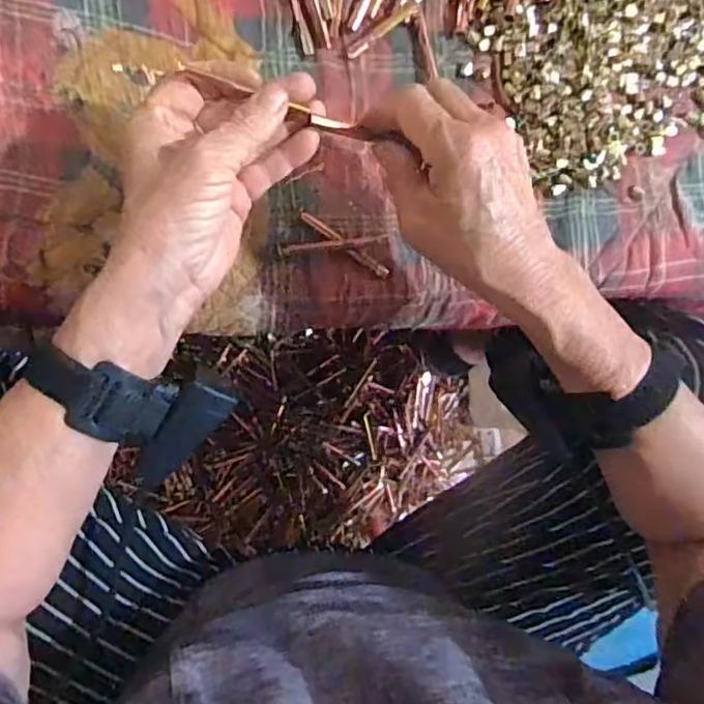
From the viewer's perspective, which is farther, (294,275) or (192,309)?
(294,275)

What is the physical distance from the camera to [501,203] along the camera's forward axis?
11.65 inches

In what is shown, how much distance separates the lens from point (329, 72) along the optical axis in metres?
0.406

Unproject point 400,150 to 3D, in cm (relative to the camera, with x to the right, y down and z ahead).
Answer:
(2.7, -11.2, 33.0)

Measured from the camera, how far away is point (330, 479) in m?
0.748

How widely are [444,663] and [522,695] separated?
4.1cm

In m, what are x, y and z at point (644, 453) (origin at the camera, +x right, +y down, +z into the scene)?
(0.159, 0.055, 0.323)

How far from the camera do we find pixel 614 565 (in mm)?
419

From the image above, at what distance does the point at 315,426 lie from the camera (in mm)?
717

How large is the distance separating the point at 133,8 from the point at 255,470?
0.511 m

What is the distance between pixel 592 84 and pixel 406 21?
13.8 centimetres

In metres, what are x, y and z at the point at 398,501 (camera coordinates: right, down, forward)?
(0.064, 0.209, 0.831)

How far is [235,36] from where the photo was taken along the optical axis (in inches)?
15.60

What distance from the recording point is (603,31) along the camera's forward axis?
0.418 metres

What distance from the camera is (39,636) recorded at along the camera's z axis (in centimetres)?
35.7

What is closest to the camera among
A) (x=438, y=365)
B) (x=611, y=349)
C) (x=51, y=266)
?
(x=611, y=349)

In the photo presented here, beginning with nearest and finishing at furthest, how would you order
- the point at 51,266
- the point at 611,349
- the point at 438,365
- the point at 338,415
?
the point at 611,349 → the point at 51,266 → the point at 338,415 → the point at 438,365

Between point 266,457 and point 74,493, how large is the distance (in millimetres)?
433

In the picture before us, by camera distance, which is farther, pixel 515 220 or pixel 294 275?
pixel 294 275

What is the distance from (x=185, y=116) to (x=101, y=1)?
0.493 ft

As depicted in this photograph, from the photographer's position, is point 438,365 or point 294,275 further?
point 438,365

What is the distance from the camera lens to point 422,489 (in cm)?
84.8

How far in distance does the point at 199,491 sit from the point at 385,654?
52.4cm
